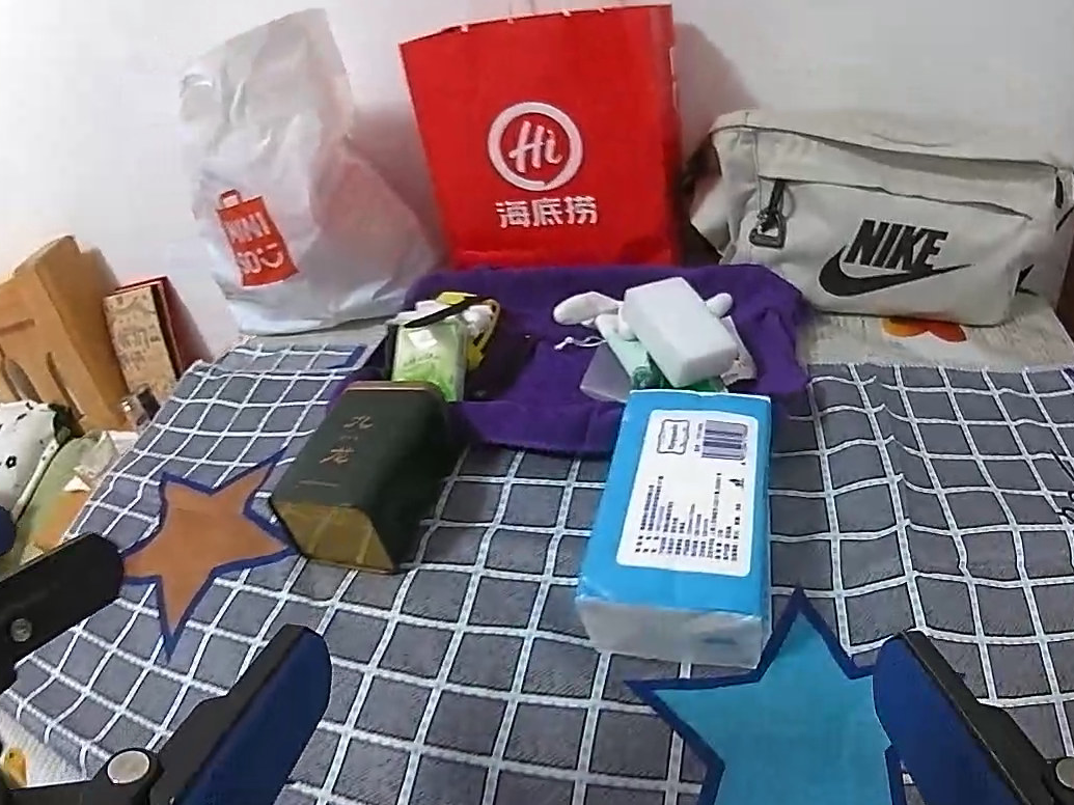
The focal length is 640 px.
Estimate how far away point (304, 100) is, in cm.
45.4
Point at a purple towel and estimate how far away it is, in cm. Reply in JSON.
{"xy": [541, 410], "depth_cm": 42.9}
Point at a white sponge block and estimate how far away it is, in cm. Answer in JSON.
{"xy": [668, 315], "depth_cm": 45.0}
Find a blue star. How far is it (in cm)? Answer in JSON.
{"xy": [789, 738], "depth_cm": 27.6}
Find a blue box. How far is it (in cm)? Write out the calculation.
Position in the image: (673, 574)
Opposite edges: (594, 520), (768, 531)
Size in pixels = sqrt((768 - 594)^2 + (531 - 520)^2) = 174 px
Real size: about 8.8 cm
Depth = focal length * real size / size in pixels = 640 * 8.8 / 174 = 32.4 cm
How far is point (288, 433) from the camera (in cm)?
50.1
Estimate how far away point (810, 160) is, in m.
0.49
